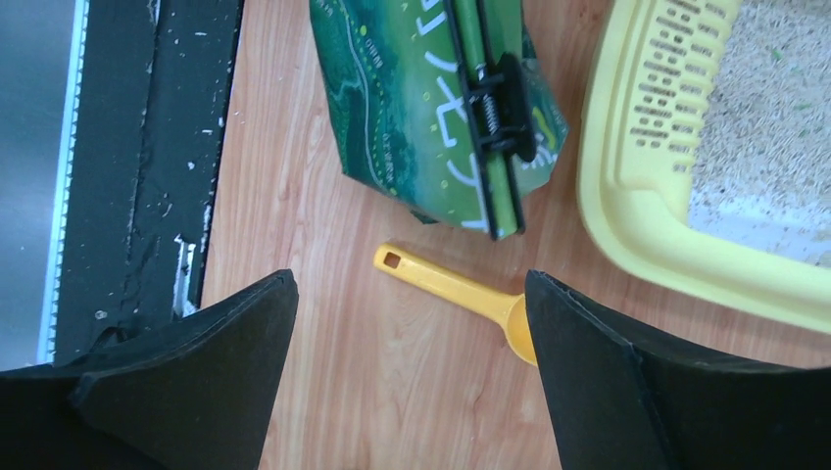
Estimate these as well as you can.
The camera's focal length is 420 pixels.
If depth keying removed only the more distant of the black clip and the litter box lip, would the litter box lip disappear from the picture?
yes
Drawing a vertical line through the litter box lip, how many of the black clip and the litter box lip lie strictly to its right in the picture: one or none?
none
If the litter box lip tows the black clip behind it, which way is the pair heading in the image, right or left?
right
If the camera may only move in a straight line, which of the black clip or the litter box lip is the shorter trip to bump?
the black clip
